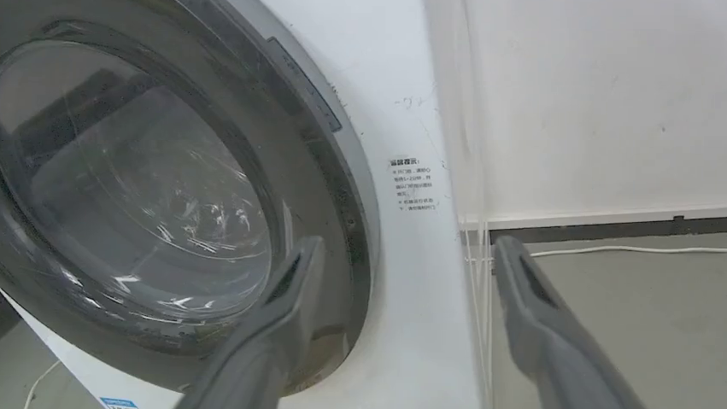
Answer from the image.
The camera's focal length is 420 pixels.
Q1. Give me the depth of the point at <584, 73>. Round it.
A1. 0.73m.

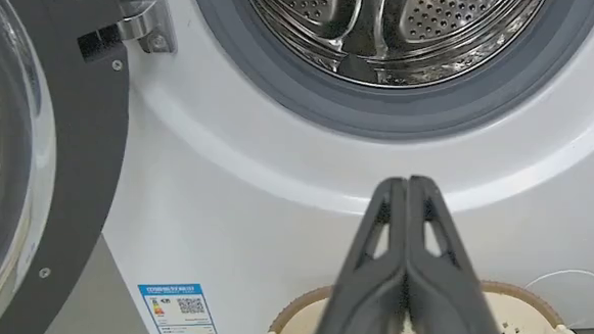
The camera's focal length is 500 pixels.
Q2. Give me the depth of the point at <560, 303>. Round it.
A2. 0.55m.

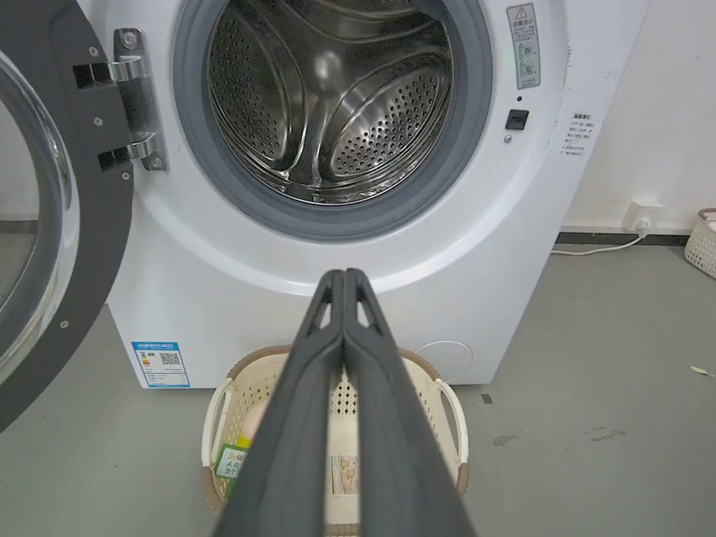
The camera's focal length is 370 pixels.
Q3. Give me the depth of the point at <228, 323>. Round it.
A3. 0.52m.

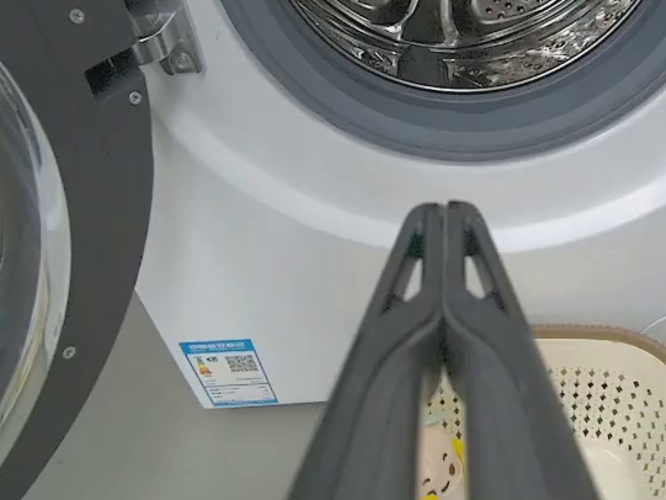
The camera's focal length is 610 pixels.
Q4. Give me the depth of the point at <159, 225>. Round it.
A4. 0.50m.

